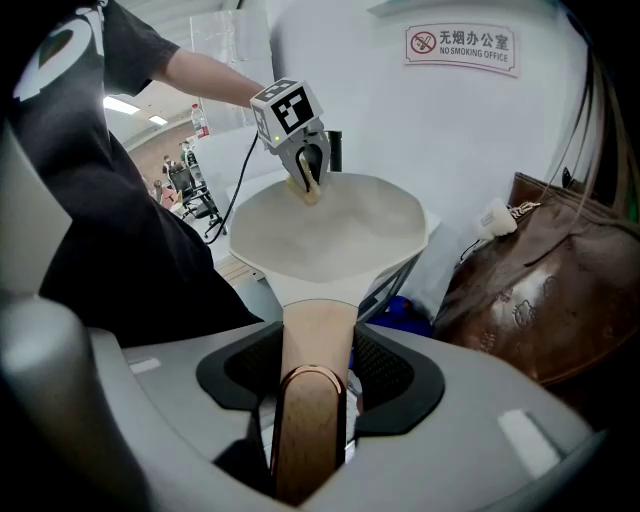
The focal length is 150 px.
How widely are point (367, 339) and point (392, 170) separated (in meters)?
0.465

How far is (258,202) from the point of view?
0.278 metres

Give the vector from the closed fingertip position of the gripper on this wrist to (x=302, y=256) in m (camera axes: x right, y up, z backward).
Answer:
(-0.028, 0.039, -0.171)

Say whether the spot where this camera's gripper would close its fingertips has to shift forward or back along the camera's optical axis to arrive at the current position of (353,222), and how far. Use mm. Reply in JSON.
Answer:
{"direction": "forward", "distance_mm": 225}

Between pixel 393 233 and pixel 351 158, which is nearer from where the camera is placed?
pixel 393 233

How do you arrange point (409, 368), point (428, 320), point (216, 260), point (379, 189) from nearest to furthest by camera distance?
point (409, 368), point (379, 189), point (428, 320), point (216, 260)

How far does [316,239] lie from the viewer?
12.12 inches

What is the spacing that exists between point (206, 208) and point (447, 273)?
293.1 centimetres

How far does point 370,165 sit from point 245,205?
411 millimetres

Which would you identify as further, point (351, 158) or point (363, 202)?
point (351, 158)

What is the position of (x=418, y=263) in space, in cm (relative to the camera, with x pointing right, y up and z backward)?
(31.9, -4.9, -44.3)

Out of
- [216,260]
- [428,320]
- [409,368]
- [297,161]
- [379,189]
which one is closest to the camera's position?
[409,368]

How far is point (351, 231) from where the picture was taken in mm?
313

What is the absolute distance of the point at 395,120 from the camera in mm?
309

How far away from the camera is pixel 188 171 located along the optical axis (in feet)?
7.148

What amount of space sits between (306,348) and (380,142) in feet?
1.708

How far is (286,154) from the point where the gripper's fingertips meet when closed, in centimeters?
25.5

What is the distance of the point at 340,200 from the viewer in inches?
13.46

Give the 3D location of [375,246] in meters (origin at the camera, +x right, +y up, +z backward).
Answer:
(0.099, 0.004, -0.267)

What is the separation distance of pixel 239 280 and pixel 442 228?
1.838m

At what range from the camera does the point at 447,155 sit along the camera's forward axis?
0.255 metres

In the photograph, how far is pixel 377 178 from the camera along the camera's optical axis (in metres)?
0.294

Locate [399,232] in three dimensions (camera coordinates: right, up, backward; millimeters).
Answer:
(136, 28, -244)

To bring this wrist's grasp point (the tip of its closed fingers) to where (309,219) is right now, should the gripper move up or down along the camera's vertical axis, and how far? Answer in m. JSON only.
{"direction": "up", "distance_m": 0.119}

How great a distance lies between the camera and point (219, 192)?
0.606m

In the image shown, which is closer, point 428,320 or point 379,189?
point 379,189

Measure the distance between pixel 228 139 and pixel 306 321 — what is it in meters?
0.770
